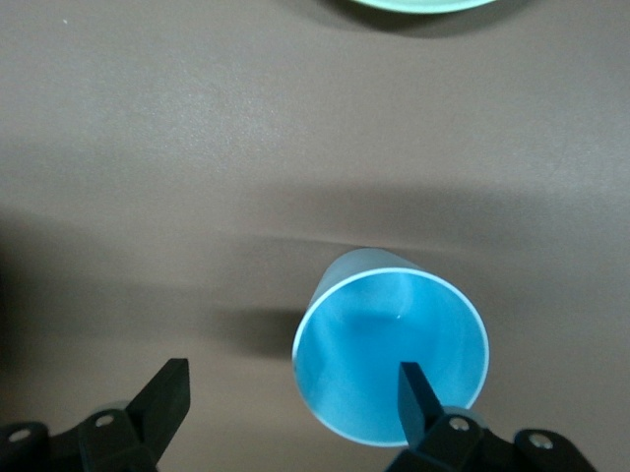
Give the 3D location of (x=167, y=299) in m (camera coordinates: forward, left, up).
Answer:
(0.231, 0.091, -0.036)

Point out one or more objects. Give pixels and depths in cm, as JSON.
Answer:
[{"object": "cup", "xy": [389, 355], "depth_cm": 21.1}]

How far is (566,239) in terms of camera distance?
223 mm

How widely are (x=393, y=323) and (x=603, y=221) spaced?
0.136 metres

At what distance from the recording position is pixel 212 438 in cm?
25.0

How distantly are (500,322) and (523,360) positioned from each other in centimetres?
3.1

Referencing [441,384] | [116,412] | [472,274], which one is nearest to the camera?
[116,412]

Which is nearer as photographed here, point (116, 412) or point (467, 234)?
point (116, 412)

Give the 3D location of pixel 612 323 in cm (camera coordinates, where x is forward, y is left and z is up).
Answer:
(23.3, -18.2, -5.1)

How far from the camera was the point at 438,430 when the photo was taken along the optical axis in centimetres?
10.4

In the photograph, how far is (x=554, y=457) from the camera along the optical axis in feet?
0.301

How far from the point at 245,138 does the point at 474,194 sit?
13.4 centimetres

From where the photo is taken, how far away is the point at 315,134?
21.2 cm

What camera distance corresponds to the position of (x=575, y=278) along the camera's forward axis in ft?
0.747

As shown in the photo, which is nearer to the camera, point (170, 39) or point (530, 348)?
point (170, 39)

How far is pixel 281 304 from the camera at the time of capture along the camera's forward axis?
232mm

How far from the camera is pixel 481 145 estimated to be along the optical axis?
0.212 metres

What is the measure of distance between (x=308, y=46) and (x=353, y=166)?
68mm
